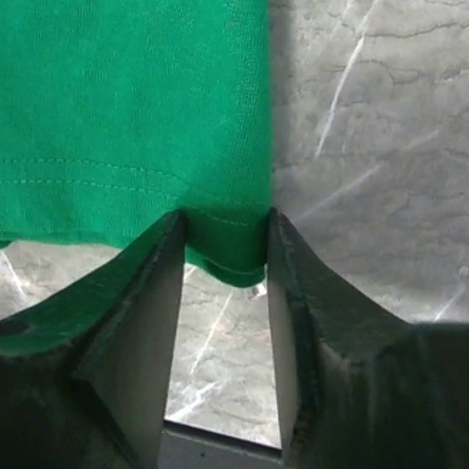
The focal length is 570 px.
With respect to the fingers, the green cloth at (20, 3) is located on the left.
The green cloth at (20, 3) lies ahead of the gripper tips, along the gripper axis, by 0.03 m.
